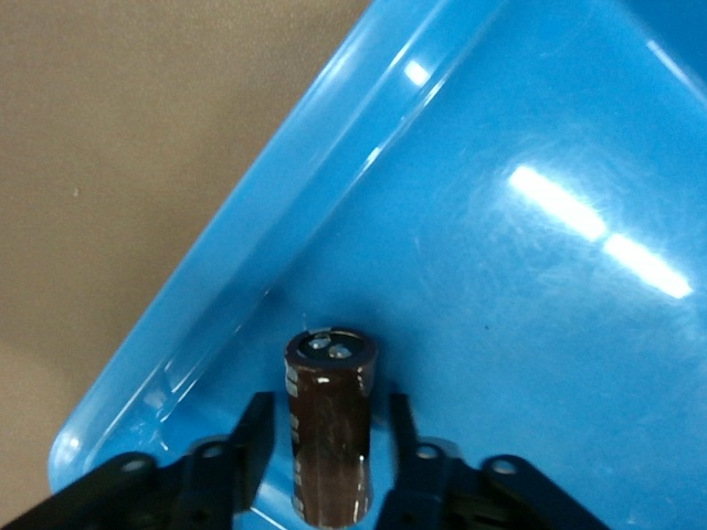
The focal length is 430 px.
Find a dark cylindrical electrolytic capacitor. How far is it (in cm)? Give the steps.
Pixel: (329, 363)
Edges: (292, 427), (369, 427)
Apparent span = 369 - 292 = 77 px
True span ≈ 2.4 cm
Distance from the camera = focal length * true span / apparent span = 430 * 2.4 / 77 = 13.4 cm
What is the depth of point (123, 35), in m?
0.13
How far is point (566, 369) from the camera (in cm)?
14.8
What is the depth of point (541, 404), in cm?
15.3
